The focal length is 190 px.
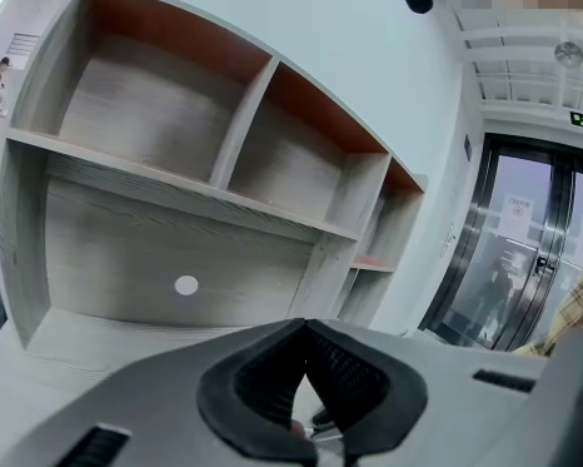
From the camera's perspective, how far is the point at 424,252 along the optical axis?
107.7 cm

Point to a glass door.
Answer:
[532, 251]

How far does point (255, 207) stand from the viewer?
0.27 m

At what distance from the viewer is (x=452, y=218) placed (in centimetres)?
130.7

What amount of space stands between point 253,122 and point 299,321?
14.85 inches

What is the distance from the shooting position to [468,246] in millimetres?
1526

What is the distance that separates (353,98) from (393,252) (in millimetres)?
496

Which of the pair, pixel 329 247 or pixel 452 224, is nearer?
pixel 329 247

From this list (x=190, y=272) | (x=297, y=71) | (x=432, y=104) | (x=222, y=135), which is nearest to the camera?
(x=297, y=71)

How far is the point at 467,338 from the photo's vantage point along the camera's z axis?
1.40m

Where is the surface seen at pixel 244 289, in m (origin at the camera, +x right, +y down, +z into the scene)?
(-0.120, 0.143, 0.464)

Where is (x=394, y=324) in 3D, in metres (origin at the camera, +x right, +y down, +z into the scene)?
(0.757, 0.688, 1.207)

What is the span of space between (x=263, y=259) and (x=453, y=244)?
6.397 ft

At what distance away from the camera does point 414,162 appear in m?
0.69

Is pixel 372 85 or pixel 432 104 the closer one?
pixel 372 85

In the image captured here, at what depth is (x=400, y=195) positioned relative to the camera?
585 millimetres

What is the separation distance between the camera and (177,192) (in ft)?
1.02

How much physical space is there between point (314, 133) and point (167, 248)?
416 millimetres
